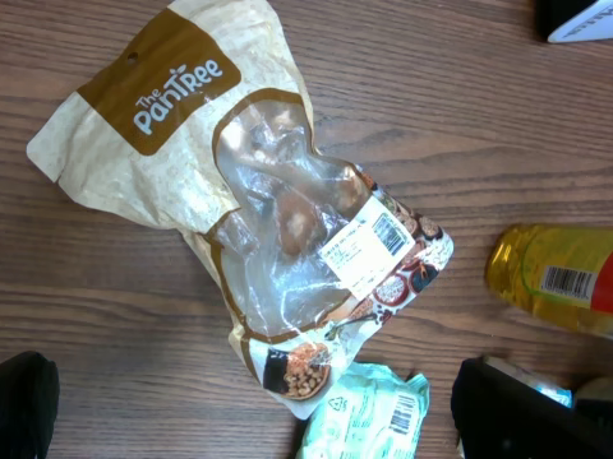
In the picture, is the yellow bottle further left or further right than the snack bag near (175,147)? right
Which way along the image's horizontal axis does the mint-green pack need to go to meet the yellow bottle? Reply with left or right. right
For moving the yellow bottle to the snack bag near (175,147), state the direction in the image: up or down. up
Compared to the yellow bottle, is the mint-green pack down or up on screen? down
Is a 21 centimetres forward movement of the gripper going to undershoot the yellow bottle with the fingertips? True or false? false
